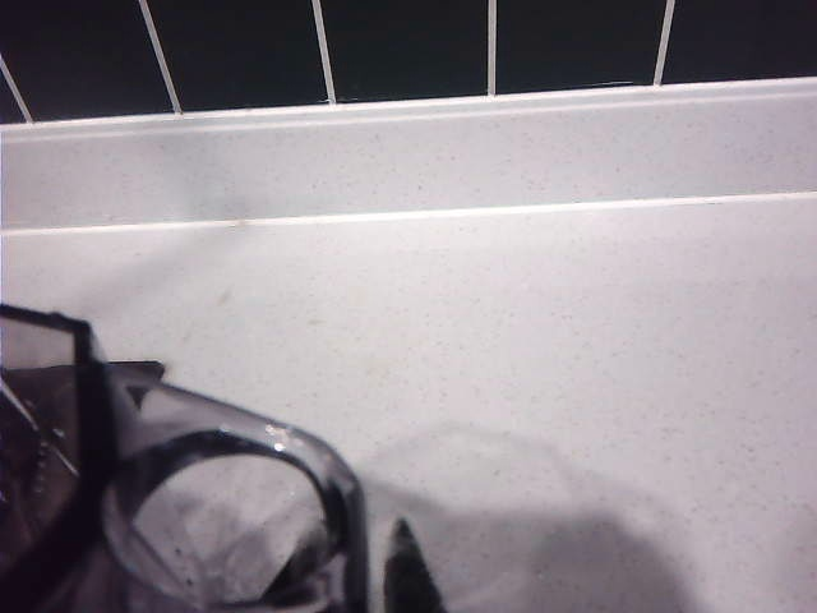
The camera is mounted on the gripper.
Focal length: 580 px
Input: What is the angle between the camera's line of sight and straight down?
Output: 51°.
